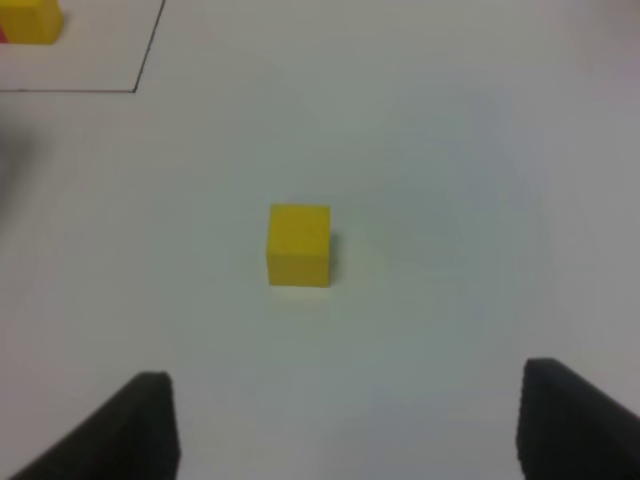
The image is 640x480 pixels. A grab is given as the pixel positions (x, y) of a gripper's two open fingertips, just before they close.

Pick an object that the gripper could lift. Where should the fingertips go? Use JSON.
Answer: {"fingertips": [[253, 252], [344, 255]]}

